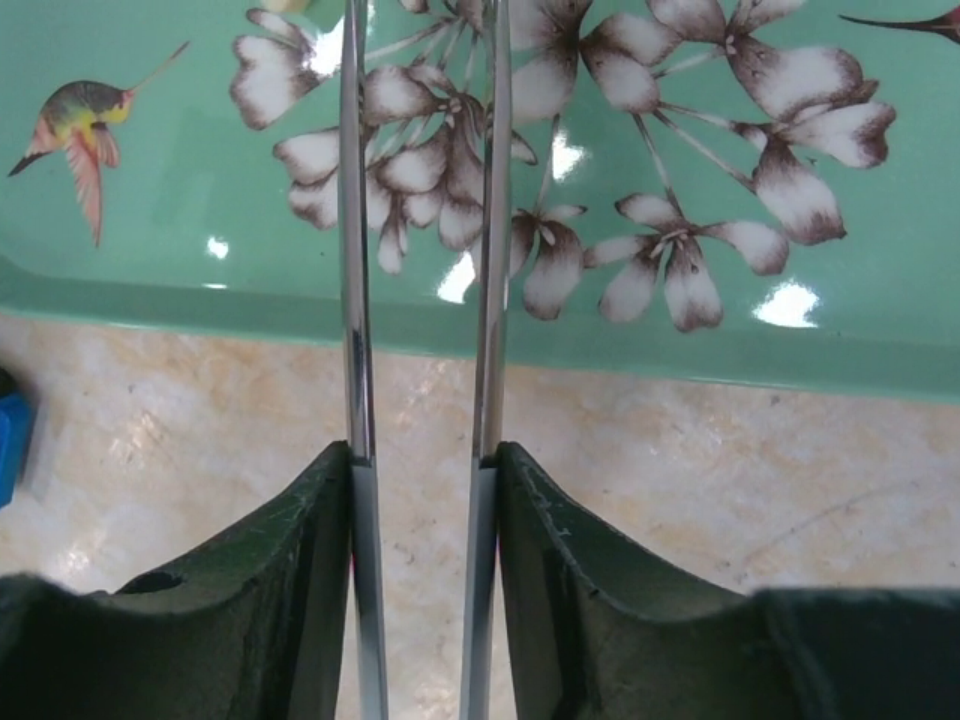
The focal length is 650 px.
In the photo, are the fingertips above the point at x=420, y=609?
Yes
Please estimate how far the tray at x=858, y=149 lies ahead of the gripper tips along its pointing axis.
About 65mm
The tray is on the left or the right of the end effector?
Right
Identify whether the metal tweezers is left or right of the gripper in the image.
Right
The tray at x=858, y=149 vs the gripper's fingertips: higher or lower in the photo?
Higher
